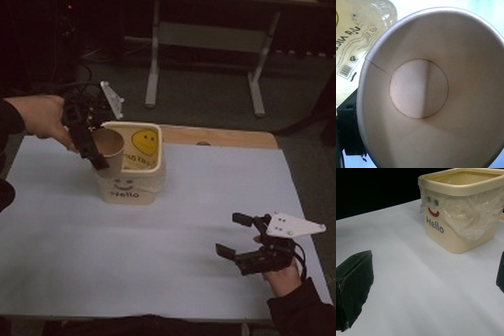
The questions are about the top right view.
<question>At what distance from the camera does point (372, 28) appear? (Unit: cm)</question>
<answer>25.3</answer>
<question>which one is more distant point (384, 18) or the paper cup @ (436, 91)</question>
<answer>point (384, 18)</answer>
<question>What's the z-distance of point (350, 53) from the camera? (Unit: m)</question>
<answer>0.292</answer>
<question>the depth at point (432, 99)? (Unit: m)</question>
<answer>0.130</answer>
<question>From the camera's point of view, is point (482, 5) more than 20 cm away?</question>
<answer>yes</answer>
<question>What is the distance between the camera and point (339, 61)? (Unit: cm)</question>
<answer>28.5</answer>
